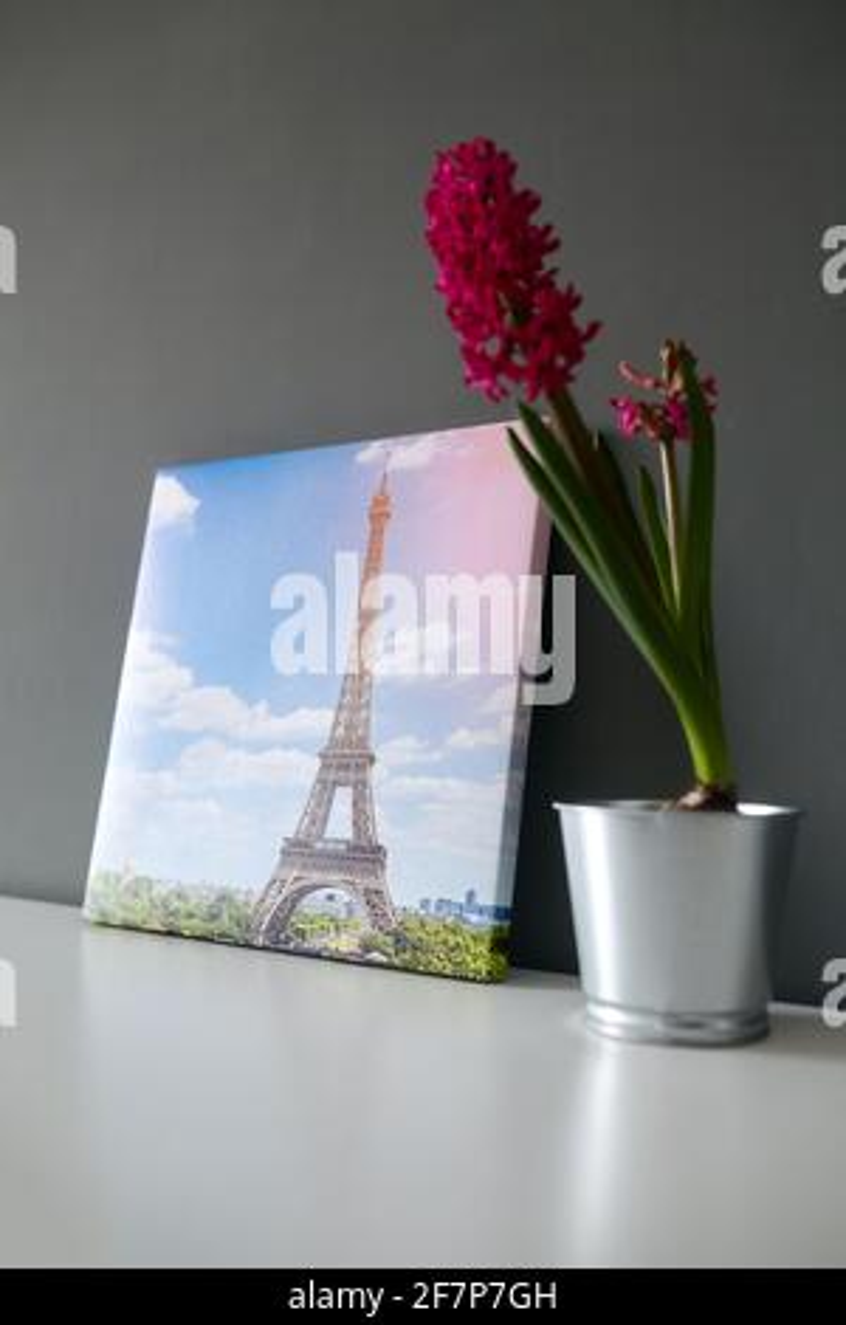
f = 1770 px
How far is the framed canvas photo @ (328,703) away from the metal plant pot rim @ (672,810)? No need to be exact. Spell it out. Twenty-three centimetres
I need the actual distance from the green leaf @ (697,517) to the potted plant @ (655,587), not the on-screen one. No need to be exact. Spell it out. Three centimetres
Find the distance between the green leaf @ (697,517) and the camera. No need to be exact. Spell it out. Sixty-nine centimetres
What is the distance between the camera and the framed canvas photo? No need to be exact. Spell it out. Eighty-four centimetres
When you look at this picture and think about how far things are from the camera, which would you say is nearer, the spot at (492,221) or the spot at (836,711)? The spot at (492,221)
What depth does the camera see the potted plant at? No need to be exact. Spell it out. Sixty-eight centimetres
